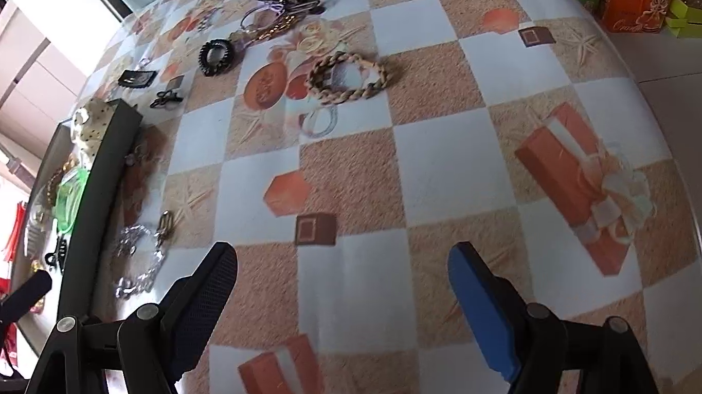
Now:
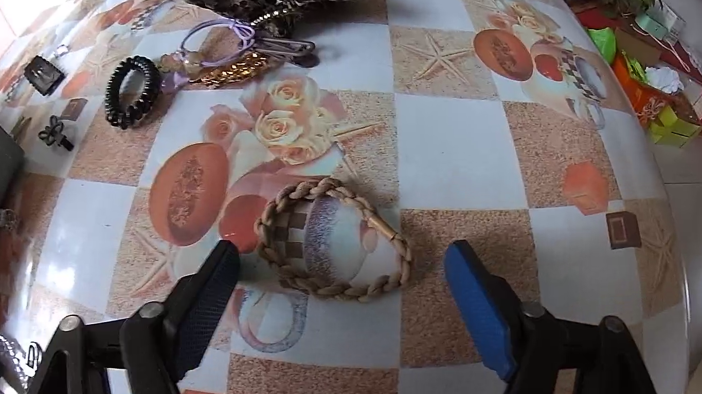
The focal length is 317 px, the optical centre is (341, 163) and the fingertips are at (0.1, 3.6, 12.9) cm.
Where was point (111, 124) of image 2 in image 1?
[209, 76]
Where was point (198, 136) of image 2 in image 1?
[266, 62]
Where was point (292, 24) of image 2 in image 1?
out of view
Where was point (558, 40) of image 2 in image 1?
out of view
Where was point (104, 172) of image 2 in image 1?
[211, 99]
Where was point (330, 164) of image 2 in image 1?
[340, 48]
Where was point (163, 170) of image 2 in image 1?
[249, 83]
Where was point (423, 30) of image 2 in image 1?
out of view
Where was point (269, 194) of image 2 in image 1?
[310, 71]
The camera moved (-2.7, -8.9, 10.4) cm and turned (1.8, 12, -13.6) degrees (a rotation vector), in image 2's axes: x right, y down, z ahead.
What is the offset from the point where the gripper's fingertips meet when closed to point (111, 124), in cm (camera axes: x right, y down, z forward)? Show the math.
In image 1: (209, 76)
Lens distortion: too large to triangulate
Depth ≈ 15.1 cm
Right of the camera ≈ -13.6 cm
Down from the camera ≈ -2.3 cm
Offset = (right, down, depth) − fingertips = (-13.6, -2.3, 15.1) − (0.1, 3.6, 12.9) = (-13.7, -5.9, 2.2) cm
Is that point where the fingertips would close? no
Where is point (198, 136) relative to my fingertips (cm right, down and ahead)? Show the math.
In image 1: (266, 62)
Lens distortion: too large to triangulate
Depth ≈ 15.1 cm
Right of the camera ≈ -7.4 cm
Down from the camera ≈ -1.4 cm
Offset = (right, down, depth) − fingertips = (-7.4, -1.4, 15.1) − (0.1, 3.6, 12.9) = (-7.5, -5.0, 2.2) cm
Is that point where the fingertips would close? no
